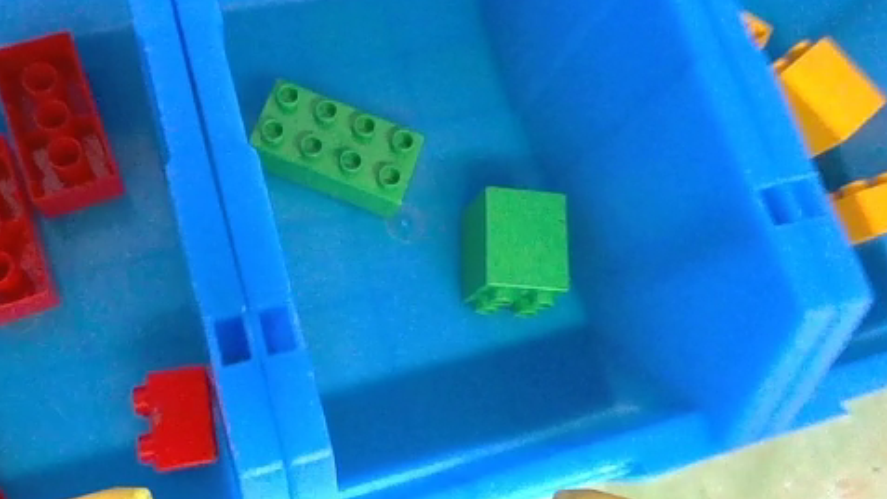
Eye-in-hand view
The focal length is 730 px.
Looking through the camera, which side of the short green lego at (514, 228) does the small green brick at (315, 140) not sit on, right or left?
Right
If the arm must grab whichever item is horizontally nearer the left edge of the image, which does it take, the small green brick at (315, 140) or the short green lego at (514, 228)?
The small green brick
